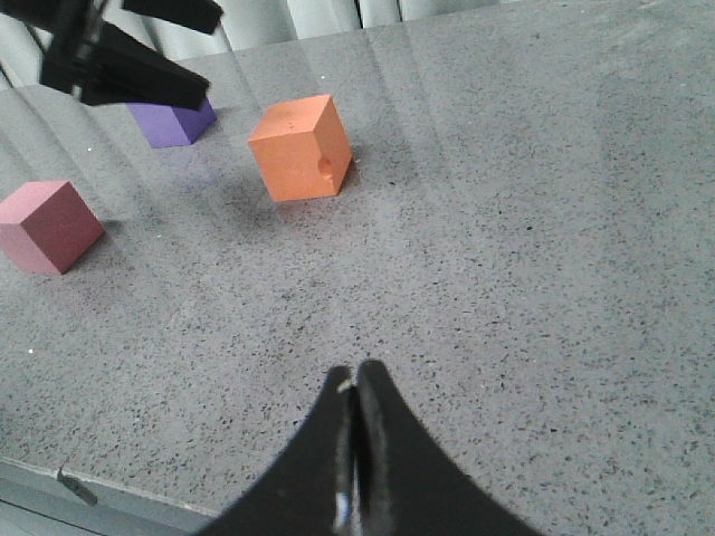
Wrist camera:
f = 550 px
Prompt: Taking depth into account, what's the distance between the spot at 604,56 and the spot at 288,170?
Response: 30.4 centimetres.

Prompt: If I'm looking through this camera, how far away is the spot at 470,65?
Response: 56.4 centimetres.

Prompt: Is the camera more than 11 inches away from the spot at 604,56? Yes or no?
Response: Yes.

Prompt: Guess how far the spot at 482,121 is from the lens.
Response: 47.6 centimetres.

